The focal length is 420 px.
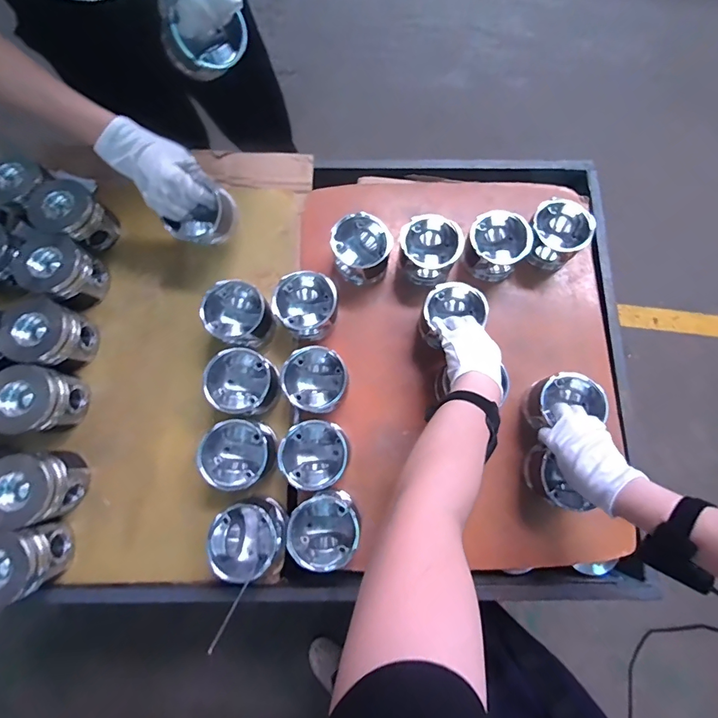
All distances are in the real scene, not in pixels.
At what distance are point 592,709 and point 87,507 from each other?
2.360 feet

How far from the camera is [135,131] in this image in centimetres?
55.5

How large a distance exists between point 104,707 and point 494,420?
61.92 inches

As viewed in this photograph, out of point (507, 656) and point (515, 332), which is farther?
point (515, 332)

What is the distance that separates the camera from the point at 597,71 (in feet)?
5.166

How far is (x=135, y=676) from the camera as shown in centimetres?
135.4

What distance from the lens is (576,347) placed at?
67.2 centimetres

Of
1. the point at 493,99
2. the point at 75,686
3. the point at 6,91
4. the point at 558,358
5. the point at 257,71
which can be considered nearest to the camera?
the point at 6,91

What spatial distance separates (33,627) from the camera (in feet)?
4.484

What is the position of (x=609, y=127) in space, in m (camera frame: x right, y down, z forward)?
(1.082, -1.002, 1.700)

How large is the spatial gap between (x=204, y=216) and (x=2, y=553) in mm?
541

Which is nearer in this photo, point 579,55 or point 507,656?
point 507,656

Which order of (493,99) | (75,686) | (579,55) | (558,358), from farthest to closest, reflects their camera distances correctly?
(493,99) → (579,55) → (75,686) → (558,358)

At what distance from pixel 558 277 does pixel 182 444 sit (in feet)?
2.268

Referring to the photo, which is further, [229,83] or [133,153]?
[229,83]

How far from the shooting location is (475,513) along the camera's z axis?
66.3cm

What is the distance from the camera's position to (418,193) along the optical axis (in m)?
0.740

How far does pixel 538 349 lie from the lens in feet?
2.212

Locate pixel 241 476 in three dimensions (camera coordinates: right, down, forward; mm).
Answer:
(-161, 160, 595)

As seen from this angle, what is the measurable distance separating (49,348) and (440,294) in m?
0.591

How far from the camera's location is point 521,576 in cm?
62.4

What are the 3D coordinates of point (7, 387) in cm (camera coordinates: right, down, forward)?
(-48.9, 3.7, 61.1)

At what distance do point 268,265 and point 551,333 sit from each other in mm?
489
